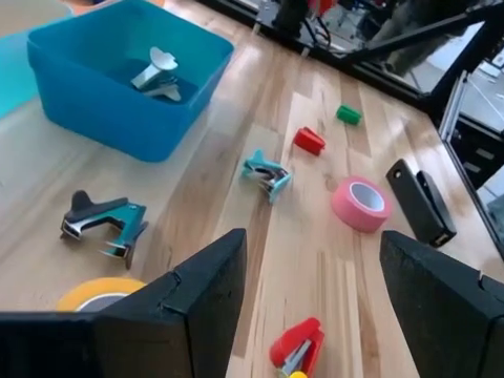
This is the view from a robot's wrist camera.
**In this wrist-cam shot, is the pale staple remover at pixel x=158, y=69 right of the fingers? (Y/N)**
N

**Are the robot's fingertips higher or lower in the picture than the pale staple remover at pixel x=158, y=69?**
lower

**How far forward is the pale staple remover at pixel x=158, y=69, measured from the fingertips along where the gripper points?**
roughly 28.5 cm

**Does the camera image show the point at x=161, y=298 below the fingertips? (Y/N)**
Y

